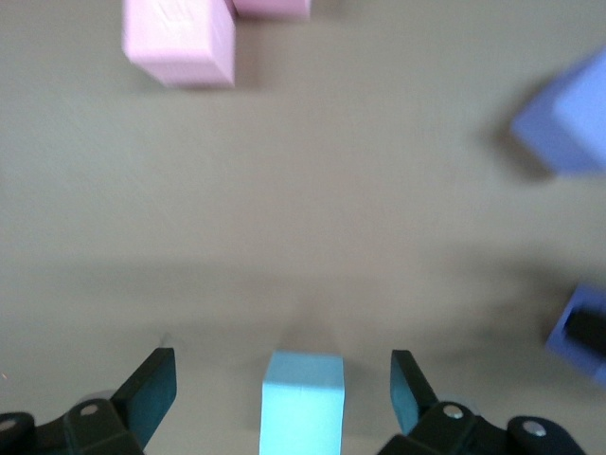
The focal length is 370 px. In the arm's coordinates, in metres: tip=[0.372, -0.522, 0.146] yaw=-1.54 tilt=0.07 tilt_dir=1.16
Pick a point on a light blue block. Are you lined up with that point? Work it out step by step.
Light blue block: pixel (304, 384)
Spot straight below the gripper: (305, 294)
Offset right in the picture ≈ 0.001 m
Offset up in the picture ≈ -0.056 m
Picture right, in the arm's axes = (cos(yaw), sin(yaw)) = (cos(-1.54), sin(-1.54)) = (0.031, -1.000)
Picture up, in the arm's axes = (-sin(yaw), cos(yaw)) = (1.000, 0.031)
Move = offset right × picture right + offset up × picture up = 0.001 × (0.031, -1.000) + (-0.056) × (1.000, 0.031) = (-0.056, -0.003) m
Goal = tip + move = (0.372, -0.522) + (-0.056, -0.003) = (0.316, -0.525) m
Length of the move = √((-0.056)² + (-0.003)²) = 0.056 m
Lined up (within 0.02 m)? 0.056 ≥ 0.02, so no
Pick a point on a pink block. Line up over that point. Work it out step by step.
Pink block: pixel (182, 40)
Spot straight below the gripper: (305, 294)
Offset right in the picture ≈ -0.074 m
Offset up in the picture ≈ 0.186 m
Picture right, in the arm's axes = (cos(yaw), sin(yaw)) = (cos(-1.54), sin(-1.54)) = (0.031, -1.000)
Picture up, in the arm's axes = (-sin(yaw), cos(yaw)) = (1.000, 0.031)
Move = offset right × picture right + offset up × picture up = -0.074 × (0.031, -1.000) + 0.186 × (1.000, 0.031) = (0.184, 0.080) m
Goal = tip + move = (0.372, -0.522) + (0.184, 0.080) = (0.556, -0.442) m
Length of the move = √(0.184² + 0.080²) = 0.201 m
Lined up already (within 0.02 m)? 0.201 ≥ 0.02, so no
